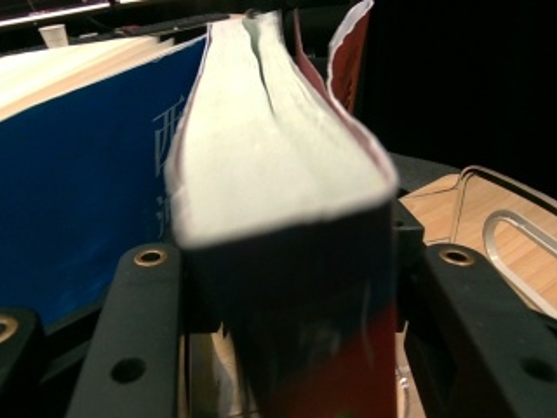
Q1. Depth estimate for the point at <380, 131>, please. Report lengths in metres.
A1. 1.410m or so.

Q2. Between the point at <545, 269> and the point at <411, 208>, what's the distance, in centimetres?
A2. Estimated: 14.3cm.

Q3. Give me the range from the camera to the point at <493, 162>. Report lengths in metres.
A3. Somewhere near 1.201m.

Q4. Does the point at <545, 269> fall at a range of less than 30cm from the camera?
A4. no

